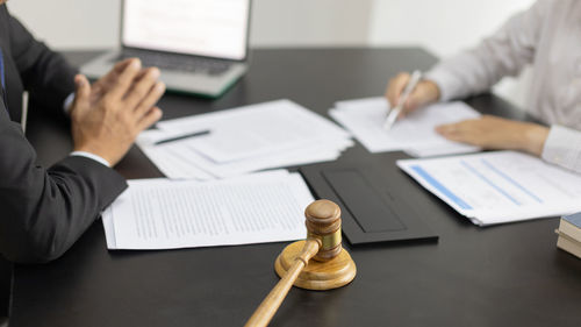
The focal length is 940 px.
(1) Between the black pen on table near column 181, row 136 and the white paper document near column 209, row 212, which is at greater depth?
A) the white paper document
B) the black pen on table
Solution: B
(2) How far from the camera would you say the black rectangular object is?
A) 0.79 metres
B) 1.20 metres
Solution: B
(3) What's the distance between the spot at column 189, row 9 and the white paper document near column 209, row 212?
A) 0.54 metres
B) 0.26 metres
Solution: A
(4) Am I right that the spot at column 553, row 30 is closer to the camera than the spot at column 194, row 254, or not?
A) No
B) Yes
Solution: A
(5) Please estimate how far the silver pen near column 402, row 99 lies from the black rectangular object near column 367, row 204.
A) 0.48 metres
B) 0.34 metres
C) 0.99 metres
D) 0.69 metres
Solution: B
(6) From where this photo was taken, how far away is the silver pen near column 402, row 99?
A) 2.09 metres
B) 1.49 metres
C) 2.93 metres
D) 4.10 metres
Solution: B
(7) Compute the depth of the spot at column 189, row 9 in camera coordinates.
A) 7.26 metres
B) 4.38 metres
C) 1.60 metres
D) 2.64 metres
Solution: C
